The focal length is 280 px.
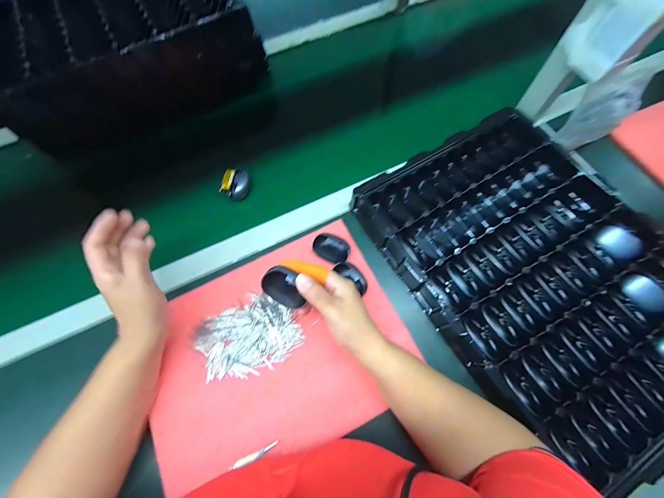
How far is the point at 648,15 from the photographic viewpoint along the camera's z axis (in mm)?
320

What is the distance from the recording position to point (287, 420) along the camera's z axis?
0.350 m

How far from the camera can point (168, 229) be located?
57.2 cm

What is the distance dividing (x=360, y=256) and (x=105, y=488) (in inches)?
15.88

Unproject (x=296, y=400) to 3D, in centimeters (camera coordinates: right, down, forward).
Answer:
(-4.5, 19.4, 36.0)

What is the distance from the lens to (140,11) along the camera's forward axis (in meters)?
0.524

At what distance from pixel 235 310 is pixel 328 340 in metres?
0.141

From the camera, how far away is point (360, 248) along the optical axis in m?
0.452

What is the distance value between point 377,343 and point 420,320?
0.417 ft

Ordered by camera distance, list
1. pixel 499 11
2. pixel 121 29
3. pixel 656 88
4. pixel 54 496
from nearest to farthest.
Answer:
pixel 54 496
pixel 121 29
pixel 656 88
pixel 499 11

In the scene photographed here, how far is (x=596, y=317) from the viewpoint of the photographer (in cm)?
37.2

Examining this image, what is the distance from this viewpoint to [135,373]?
1.069 ft

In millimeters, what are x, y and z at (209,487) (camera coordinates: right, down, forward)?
(-116, 226, 266)

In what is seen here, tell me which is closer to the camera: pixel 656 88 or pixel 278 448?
pixel 278 448

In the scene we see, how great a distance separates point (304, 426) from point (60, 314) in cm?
39.3

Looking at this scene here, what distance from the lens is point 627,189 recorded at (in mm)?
486

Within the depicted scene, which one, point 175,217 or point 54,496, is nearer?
point 54,496

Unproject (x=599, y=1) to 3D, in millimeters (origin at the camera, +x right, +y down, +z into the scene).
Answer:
(341, -316, 358)

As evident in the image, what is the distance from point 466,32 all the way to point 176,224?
0.973 metres

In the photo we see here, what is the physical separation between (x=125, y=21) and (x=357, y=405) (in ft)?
2.515

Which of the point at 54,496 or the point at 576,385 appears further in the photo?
the point at 576,385

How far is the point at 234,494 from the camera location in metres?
0.245

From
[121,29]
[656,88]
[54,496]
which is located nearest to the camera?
[54,496]
